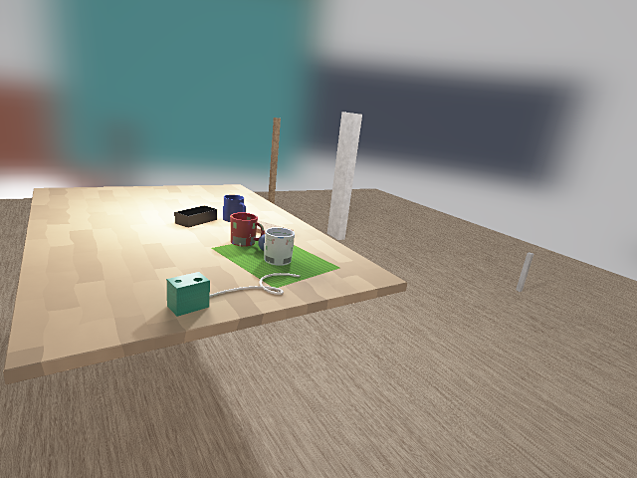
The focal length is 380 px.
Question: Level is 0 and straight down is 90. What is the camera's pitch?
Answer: 19°

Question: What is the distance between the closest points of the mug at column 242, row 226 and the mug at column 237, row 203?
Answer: 15 cm

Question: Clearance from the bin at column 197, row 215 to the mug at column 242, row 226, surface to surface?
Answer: 18 cm

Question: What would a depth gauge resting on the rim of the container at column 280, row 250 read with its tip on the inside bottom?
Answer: 8 cm

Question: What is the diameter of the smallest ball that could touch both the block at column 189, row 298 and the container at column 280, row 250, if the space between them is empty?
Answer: 27 cm

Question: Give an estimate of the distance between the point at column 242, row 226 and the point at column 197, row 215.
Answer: 26 cm

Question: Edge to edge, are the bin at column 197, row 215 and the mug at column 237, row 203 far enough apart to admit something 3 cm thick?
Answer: no

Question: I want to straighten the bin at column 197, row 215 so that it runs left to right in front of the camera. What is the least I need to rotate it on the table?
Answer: 61°

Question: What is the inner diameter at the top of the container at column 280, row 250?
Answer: 8 cm

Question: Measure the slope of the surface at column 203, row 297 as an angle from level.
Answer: 90°

